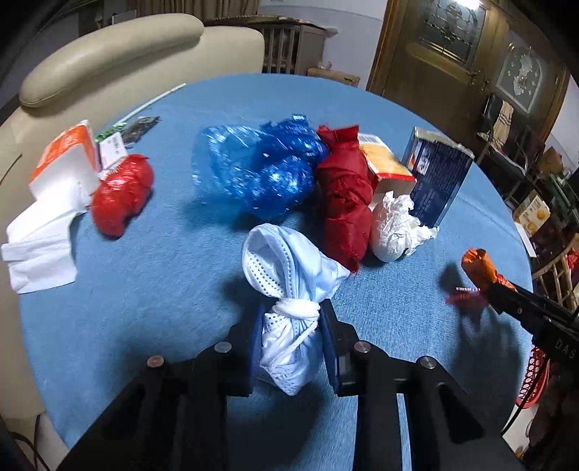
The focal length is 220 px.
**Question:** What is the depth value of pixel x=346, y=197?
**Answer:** The camera sees pixel x=346, y=197 at a depth of 146 mm.

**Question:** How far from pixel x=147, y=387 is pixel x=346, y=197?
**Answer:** The distance from pixel x=346, y=197 to pixel x=147, y=387 is 151 mm.

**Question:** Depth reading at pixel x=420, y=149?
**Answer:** The depth of pixel x=420, y=149 is 161 mm.

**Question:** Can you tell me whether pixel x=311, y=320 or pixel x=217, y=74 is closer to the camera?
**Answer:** Comparing how far pixel x=311, y=320 and pixel x=217, y=74 are from the camera, the nearer is pixel x=311, y=320.

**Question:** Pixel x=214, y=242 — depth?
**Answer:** Along the camera's viewing axis, pixel x=214, y=242 is 171 mm out.

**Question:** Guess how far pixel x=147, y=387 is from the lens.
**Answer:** From the lens, pixel x=147, y=387 is about 51 mm away.

